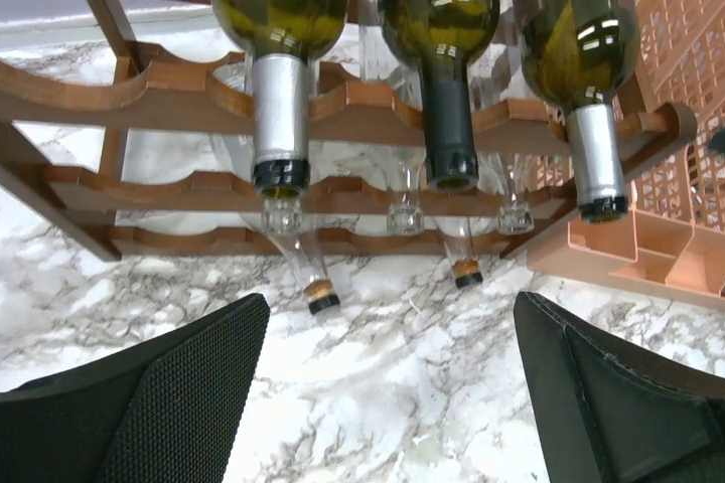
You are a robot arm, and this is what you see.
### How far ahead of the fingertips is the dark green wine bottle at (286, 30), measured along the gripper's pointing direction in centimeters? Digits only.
14.4

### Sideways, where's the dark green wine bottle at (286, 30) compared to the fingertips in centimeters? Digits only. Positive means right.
-5.5

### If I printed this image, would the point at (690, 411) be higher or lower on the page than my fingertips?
lower

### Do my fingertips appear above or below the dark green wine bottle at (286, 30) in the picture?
below

